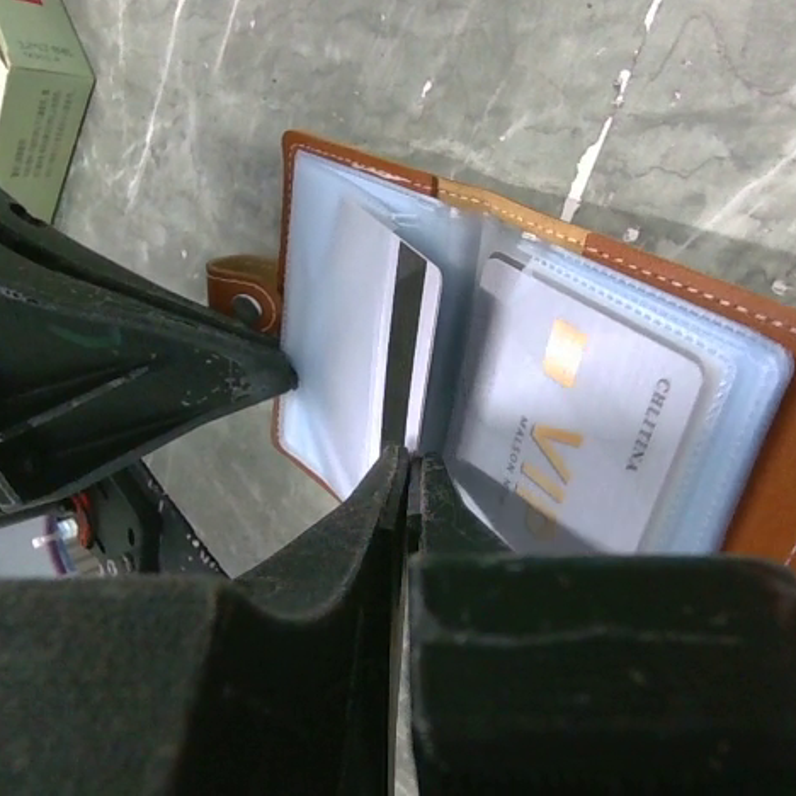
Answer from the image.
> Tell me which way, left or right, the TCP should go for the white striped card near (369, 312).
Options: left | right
left
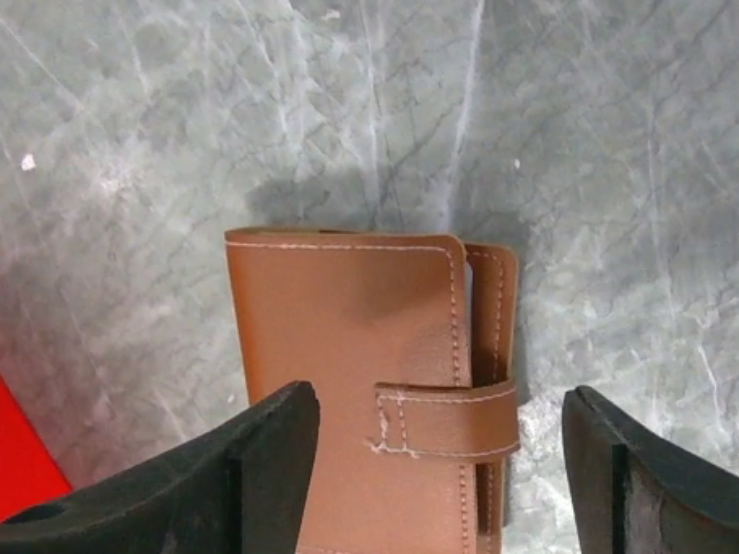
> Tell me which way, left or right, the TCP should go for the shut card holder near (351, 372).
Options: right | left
left
